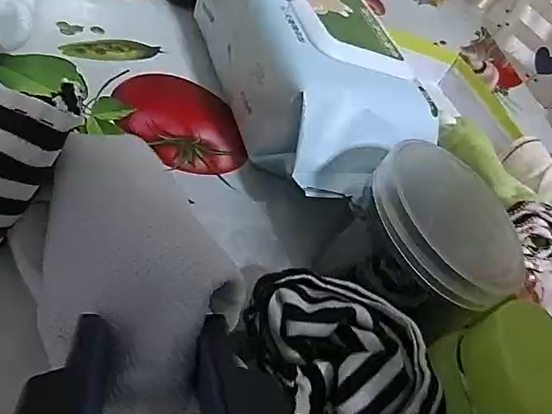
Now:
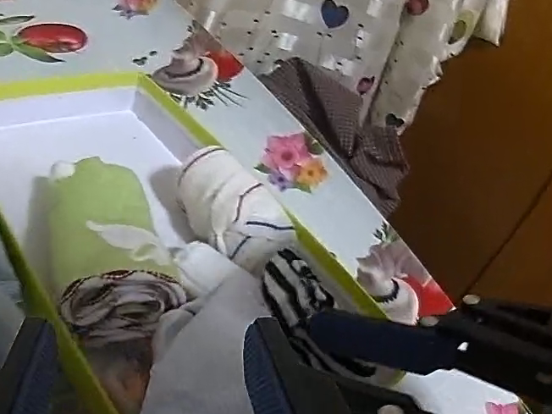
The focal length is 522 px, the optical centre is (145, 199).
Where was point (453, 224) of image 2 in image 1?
out of view
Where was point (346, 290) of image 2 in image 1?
out of view
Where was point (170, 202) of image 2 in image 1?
hidden
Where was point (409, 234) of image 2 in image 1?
hidden
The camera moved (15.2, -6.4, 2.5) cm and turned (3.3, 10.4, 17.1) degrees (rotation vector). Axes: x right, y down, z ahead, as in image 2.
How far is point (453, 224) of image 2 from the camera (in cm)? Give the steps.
Match in image 1: out of view, so can't triangulate
Estimated depth ~ 92.1 cm
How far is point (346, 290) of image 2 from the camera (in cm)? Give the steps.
Match in image 1: out of view, so can't triangulate
Estimated depth ~ 26.8 cm
